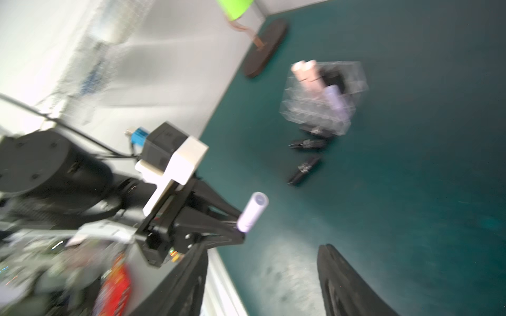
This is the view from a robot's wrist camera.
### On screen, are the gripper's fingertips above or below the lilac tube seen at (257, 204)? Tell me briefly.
The gripper's fingertips appear below the lilac tube seen at (257, 204) in the frame.

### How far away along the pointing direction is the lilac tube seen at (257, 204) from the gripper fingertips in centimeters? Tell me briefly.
The lilac tube seen at (257, 204) is 8 cm ahead.

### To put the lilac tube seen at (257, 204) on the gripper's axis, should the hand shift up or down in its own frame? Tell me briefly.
Go down.

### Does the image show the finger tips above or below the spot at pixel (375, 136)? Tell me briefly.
In the image, the finger tips are below the spot at pixel (375, 136).

